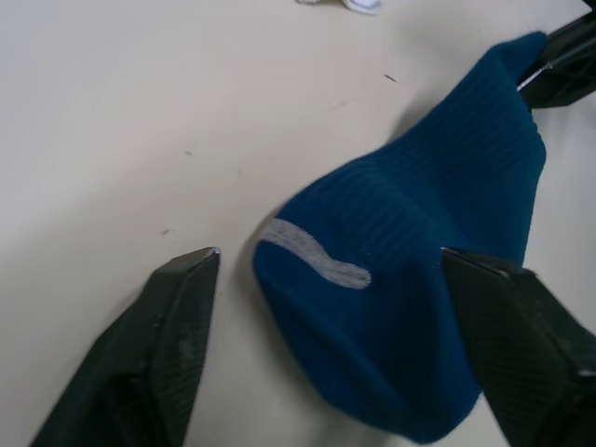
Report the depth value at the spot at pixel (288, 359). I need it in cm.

Its depth is about 9.2 cm.

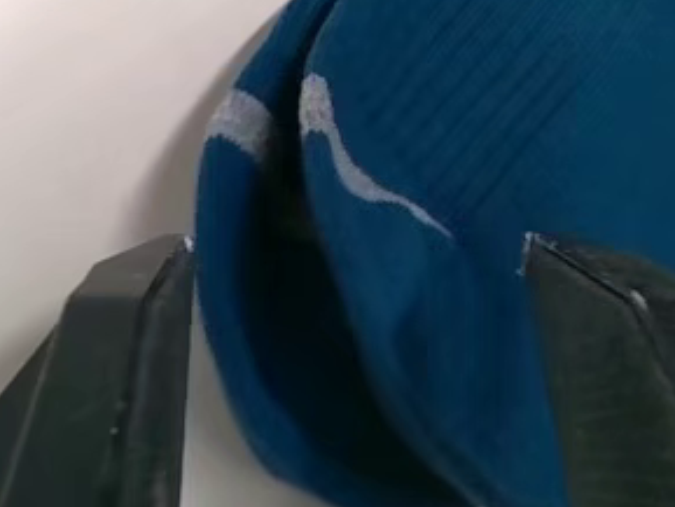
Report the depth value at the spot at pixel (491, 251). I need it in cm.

Its depth is about 12.8 cm.

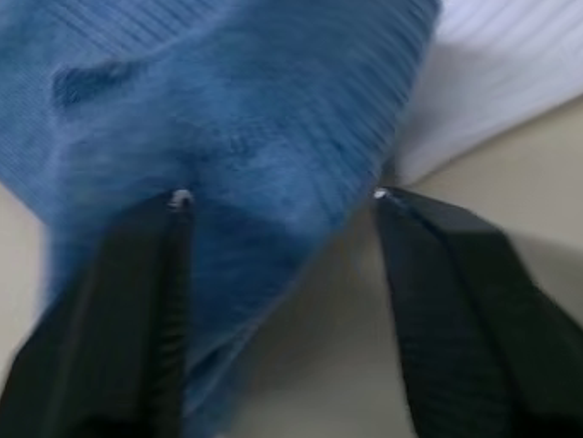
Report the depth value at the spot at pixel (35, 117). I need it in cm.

Its depth is about 16.4 cm.

